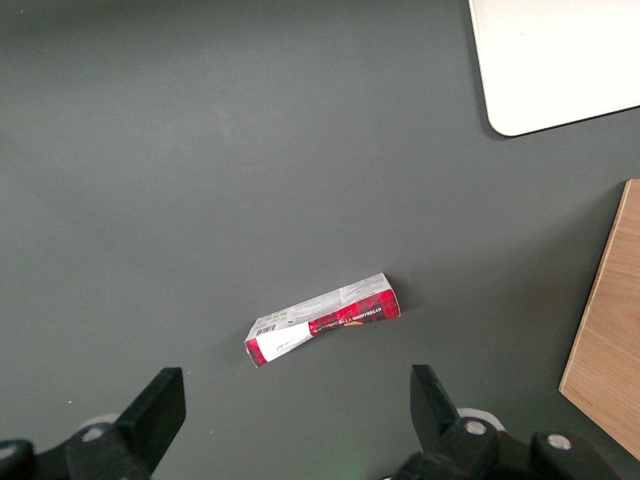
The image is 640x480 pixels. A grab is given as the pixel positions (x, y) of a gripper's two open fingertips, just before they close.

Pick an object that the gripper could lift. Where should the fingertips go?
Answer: [[293, 302], [316, 346]]

